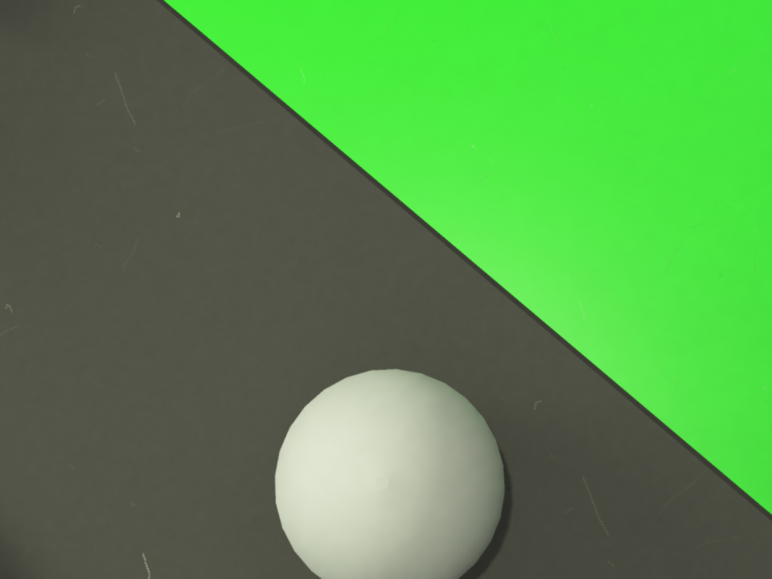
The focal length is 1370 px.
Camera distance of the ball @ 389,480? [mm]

around 375 mm

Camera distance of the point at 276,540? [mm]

around 442 mm

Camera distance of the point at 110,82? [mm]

around 470 mm

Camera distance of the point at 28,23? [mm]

around 475 mm

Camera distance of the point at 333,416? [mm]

around 388 mm

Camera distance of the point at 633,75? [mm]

around 1430 mm

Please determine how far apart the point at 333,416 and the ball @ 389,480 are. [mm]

around 27 mm

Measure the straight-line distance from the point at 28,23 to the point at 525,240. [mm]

around 975 mm

